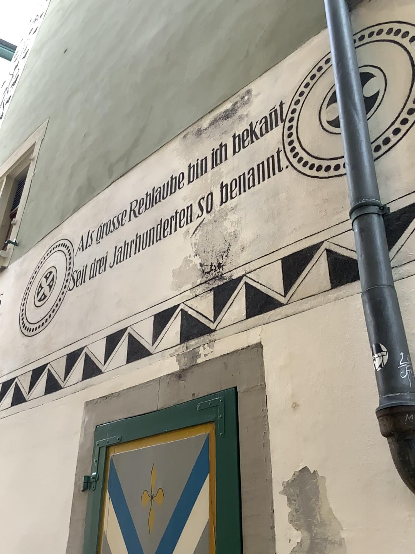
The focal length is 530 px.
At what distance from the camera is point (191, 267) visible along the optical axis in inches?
99.5

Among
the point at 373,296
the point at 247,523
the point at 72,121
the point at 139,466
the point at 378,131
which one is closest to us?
the point at 373,296

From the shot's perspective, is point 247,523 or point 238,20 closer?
point 247,523

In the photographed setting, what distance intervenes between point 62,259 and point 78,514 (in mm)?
1703

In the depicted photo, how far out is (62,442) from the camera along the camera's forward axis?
2833 mm

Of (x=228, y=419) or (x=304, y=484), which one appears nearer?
(x=304, y=484)

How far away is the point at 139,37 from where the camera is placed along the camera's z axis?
443cm

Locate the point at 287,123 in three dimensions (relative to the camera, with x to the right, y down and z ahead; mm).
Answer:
(365, -699, 2379)

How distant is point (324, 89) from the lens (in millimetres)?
2281

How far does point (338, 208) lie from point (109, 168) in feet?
6.73

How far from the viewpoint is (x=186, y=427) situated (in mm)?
2178

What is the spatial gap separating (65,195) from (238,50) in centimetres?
186

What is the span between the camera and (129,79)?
4.12 meters

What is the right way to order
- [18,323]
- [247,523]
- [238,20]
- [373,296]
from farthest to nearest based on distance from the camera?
[18,323]
[238,20]
[247,523]
[373,296]

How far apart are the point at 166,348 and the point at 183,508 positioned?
701 millimetres

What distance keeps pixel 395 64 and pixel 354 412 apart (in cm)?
132

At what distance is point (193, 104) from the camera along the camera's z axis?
3083 mm

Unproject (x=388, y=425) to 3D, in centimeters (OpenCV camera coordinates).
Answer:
(48, 39, 140)

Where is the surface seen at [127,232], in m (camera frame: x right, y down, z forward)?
(-0.47, -0.26, 3.10)

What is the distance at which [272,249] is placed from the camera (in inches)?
85.0

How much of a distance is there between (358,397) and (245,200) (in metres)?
1.09

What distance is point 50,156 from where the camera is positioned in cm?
496

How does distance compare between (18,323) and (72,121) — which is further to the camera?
(72,121)
